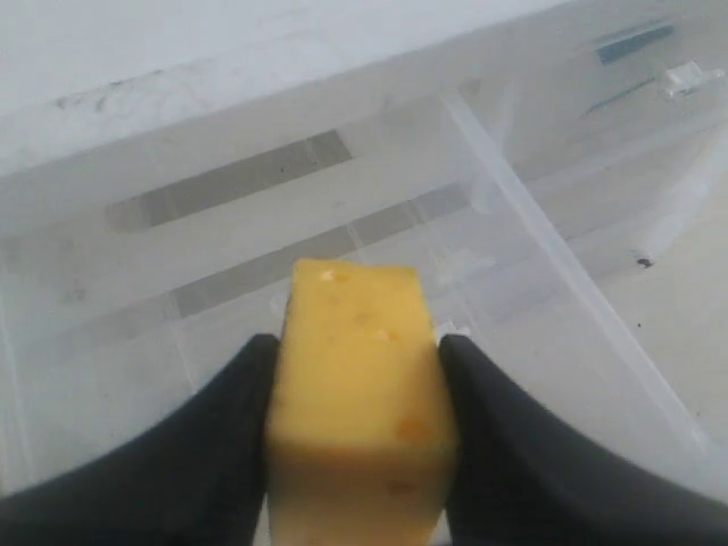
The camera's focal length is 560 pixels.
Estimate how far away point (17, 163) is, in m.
0.121
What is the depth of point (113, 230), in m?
0.174
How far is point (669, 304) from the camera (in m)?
0.361
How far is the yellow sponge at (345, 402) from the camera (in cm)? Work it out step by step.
True size ≈ 3.1 cm
Opposite edges: (271, 402), (449, 402)
Size in pixels = 449 − 271 = 178 px
Depth = focal length × true size / size in pixels = 560 × 3.1 / 178 = 9.8 cm
